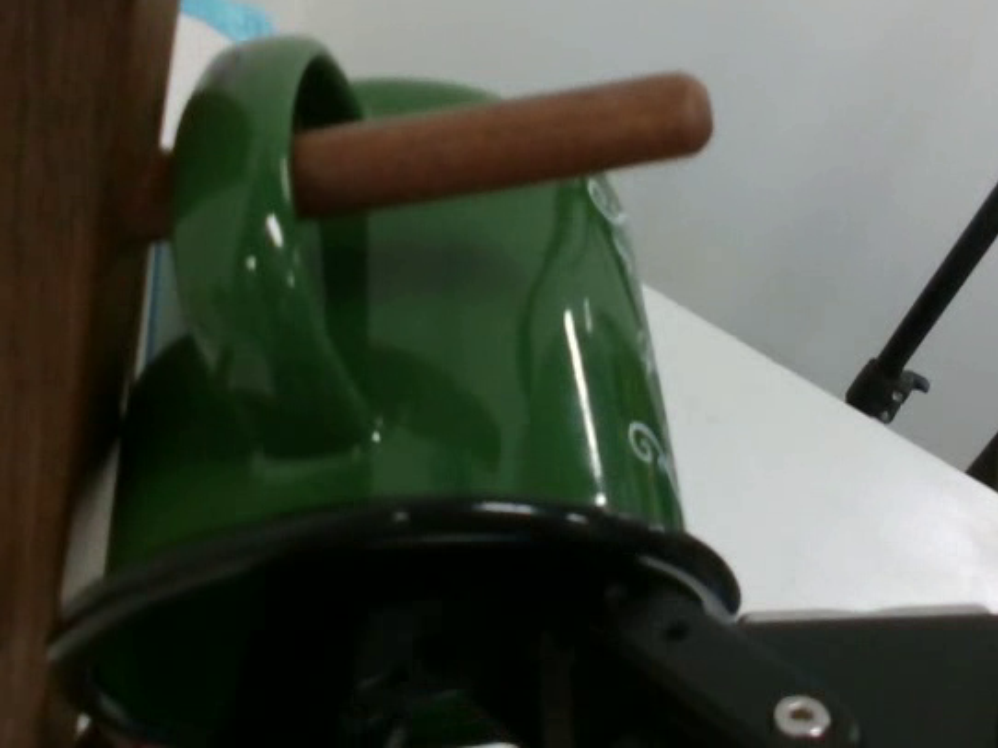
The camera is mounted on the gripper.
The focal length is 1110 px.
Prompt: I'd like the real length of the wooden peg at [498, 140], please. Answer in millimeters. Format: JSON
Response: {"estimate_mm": 45}

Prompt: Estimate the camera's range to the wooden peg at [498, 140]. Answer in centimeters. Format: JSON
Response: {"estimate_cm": 11.9}

